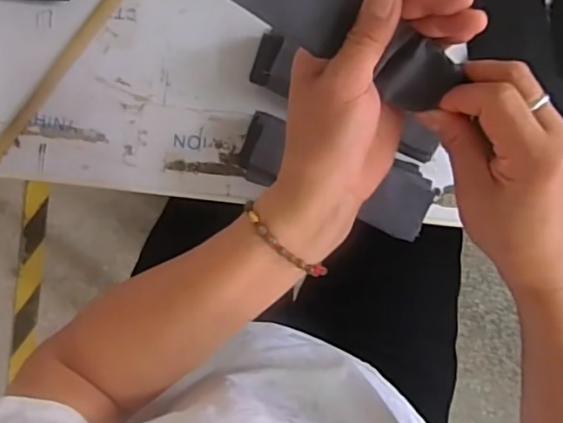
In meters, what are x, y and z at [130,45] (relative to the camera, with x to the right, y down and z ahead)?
(-0.138, -0.152, 0.503)

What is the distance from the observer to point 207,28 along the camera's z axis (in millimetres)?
511

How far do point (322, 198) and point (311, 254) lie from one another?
0.039 m

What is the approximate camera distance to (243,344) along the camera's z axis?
469mm

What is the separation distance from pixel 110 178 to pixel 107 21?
144mm

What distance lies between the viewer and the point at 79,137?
0.500 meters

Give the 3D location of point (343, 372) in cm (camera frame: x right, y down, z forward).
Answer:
(4.7, 12.7, 45.9)

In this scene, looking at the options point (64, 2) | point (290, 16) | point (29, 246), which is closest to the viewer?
point (290, 16)

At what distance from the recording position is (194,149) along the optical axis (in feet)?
1.676

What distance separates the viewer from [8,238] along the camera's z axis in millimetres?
1250

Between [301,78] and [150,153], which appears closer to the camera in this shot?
[301,78]

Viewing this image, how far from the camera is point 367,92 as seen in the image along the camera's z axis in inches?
12.68

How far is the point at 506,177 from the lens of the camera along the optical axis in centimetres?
32.4

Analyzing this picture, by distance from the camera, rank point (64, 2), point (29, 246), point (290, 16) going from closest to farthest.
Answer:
1. point (290, 16)
2. point (64, 2)
3. point (29, 246)

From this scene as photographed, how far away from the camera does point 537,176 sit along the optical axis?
313mm

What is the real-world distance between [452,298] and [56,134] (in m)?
0.438

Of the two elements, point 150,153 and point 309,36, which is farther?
point 150,153

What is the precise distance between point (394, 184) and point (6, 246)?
106.5 centimetres

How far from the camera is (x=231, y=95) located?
511 mm

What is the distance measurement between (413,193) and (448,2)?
0.667 ft

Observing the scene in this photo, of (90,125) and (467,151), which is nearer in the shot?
(467,151)

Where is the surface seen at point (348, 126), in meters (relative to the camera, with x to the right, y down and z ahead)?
(0.036, -0.047, 0.322)

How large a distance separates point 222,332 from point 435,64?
0.208m
